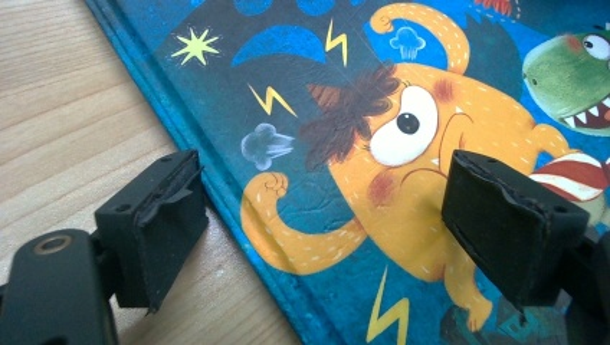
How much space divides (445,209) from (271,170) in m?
0.05

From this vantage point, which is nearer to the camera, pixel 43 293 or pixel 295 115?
pixel 43 293

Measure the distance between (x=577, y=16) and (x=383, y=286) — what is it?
170 mm

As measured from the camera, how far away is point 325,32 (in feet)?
0.39

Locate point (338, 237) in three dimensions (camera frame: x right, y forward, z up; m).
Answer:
(0.010, 0.090, -0.019)

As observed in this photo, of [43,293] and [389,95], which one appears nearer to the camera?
[43,293]

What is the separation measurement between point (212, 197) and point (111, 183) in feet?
0.12

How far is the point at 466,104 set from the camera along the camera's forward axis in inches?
4.50

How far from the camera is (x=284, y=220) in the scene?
0.293 ft

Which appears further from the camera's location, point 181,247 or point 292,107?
point 292,107

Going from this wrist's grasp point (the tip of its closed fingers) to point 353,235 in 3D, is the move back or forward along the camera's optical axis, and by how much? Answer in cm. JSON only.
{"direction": "back", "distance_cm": 2.1}

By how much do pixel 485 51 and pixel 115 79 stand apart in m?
0.14

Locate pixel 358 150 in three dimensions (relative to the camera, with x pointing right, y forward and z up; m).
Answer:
(0.018, 0.102, 0.007)

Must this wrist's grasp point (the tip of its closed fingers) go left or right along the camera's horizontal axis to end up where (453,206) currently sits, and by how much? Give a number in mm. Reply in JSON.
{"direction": "right", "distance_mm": 32}

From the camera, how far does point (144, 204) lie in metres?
0.06

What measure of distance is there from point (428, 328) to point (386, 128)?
6.2 centimetres

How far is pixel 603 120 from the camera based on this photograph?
118 mm

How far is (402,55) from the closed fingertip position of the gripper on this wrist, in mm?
55

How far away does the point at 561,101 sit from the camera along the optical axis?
0.12 m

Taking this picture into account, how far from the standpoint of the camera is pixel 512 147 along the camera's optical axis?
0.11 meters

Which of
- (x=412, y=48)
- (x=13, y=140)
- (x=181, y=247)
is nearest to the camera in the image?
(x=181, y=247)

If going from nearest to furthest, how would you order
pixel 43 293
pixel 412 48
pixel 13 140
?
1. pixel 43 293
2. pixel 13 140
3. pixel 412 48

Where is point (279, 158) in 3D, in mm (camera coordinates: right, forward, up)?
(-8, 97, 4)

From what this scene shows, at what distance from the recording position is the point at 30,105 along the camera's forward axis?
105mm

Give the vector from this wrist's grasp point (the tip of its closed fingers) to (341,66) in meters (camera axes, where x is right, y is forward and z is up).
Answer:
(0.004, 0.003, 0.041)

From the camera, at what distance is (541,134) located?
11.2cm

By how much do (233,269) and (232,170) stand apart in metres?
0.03
